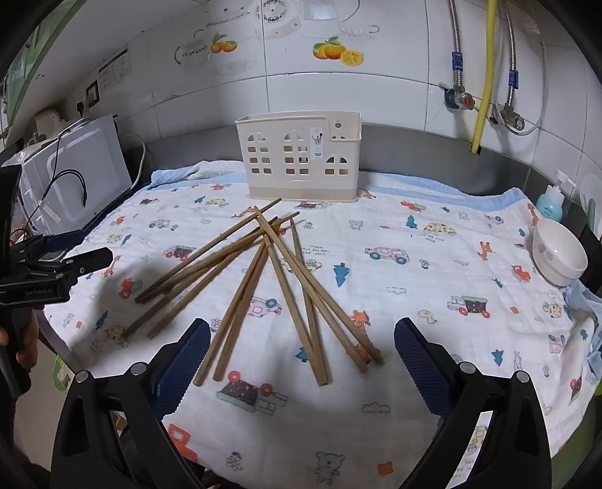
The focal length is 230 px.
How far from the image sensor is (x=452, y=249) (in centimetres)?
27.0

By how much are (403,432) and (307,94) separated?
0.535 metres

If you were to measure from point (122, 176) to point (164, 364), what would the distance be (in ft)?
2.182

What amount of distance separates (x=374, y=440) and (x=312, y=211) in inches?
12.06

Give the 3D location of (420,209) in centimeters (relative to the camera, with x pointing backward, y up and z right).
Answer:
(-34.9, 7.8, 20.3)

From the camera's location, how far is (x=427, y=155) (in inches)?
15.48

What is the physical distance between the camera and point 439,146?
0.373 m

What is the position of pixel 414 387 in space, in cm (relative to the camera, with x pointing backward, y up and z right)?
(-15.0, -10.7, 9.3)

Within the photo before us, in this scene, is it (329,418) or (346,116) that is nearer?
(329,418)

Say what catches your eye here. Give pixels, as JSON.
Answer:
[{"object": "blue bottle", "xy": [551, 201]}, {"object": "white bowl", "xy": [557, 252]}]

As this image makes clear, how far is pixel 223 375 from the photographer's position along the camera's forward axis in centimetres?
16.9

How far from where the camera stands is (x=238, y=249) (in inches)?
11.42

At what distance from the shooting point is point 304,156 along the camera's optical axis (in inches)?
12.92

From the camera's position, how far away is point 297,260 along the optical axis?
0.261m

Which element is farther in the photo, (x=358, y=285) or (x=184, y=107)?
(x=184, y=107)

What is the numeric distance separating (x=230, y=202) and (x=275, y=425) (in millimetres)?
355

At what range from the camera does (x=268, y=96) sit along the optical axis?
0.402m

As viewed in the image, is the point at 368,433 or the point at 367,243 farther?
the point at 367,243
